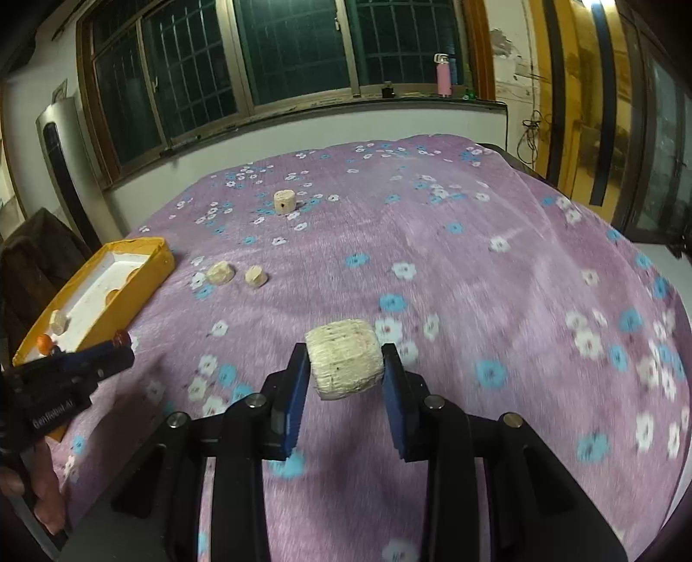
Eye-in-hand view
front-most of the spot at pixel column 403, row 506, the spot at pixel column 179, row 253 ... spot at pixel column 403, row 506
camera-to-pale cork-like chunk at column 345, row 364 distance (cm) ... 9.9
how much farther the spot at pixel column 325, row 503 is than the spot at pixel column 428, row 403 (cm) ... 2.8
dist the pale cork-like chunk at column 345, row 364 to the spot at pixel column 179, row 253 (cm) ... 35.4
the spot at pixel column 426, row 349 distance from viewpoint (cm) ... 17.0
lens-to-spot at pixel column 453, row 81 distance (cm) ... 93.7
